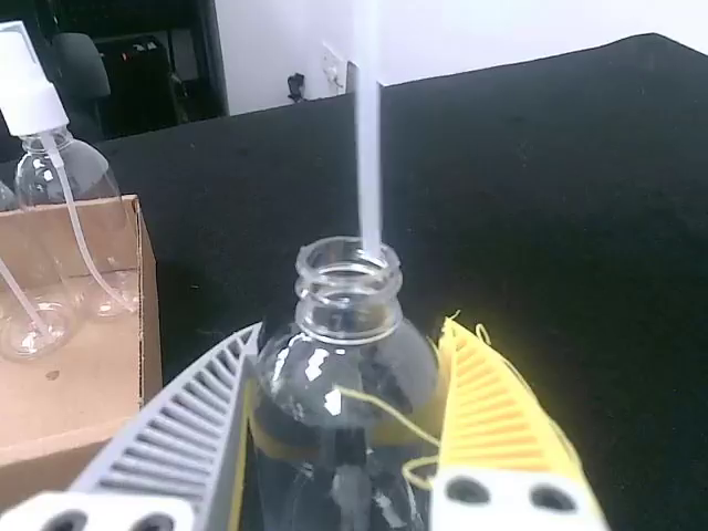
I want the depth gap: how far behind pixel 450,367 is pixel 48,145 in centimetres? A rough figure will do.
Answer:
12 centimetres
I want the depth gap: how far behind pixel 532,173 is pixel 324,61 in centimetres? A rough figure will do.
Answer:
106 centimetres
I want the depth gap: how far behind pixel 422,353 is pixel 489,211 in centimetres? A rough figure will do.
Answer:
29 centimetres
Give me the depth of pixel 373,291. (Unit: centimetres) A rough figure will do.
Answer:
10 centimetres
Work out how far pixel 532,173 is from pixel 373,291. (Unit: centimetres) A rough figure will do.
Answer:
39 centimetres
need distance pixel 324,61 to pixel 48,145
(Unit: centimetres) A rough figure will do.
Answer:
138 centimetres
